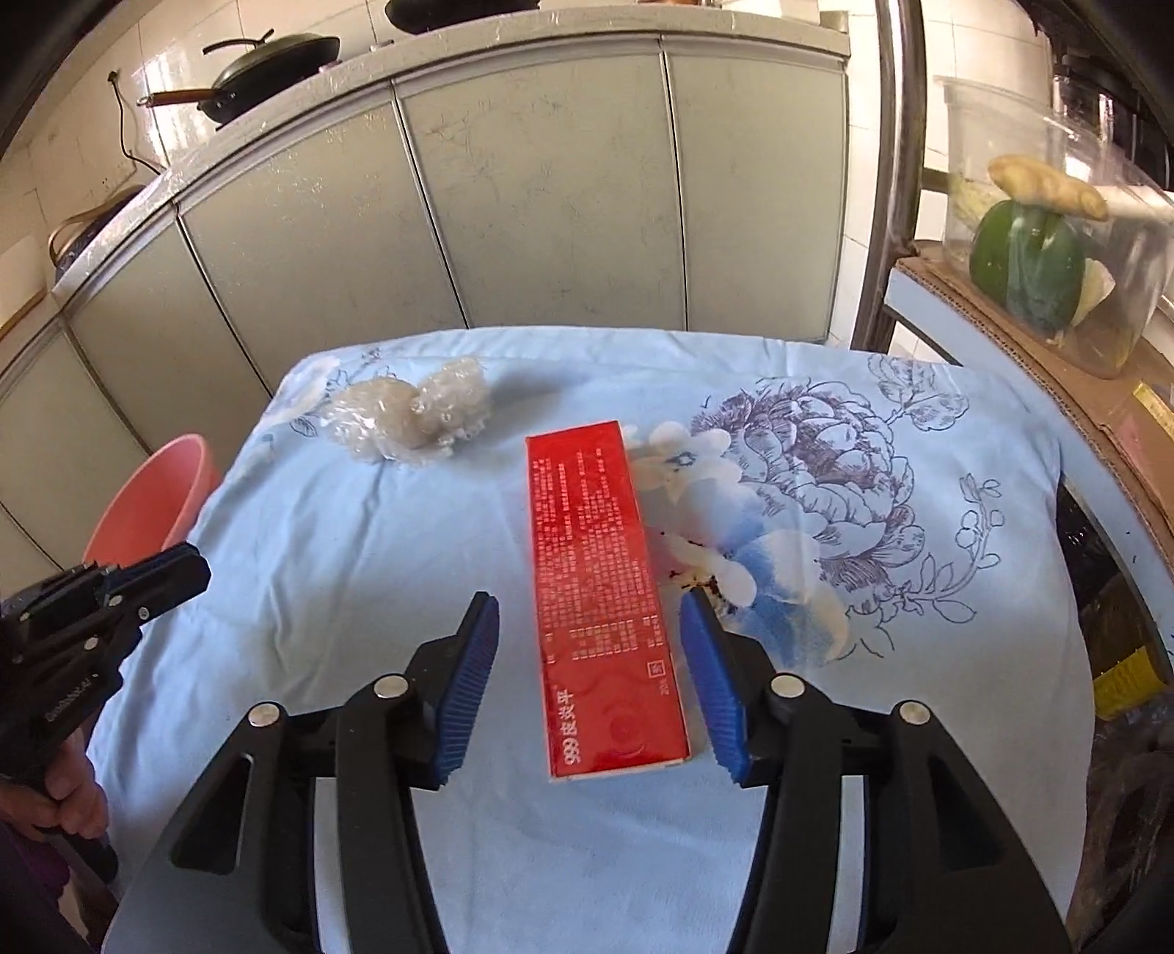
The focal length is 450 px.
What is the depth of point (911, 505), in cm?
16.6
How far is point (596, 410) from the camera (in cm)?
22.7
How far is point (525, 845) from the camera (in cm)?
11.1
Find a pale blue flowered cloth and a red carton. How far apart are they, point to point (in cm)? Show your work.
Pale blue flowered cloth: at (862, 511), depth: about 17.1 cm
Red carton: at (609, 684), depth: about 12.4 cm
Difference across the image: about 12.2 cm
Depth difference = 17.1 - 12.4 = 4.7 cm
Straight-line distance = sqrt(difference across the image^2 + depth difference^2) = sqrt(12.2^2 + 4.7^2) = 13.1 cm
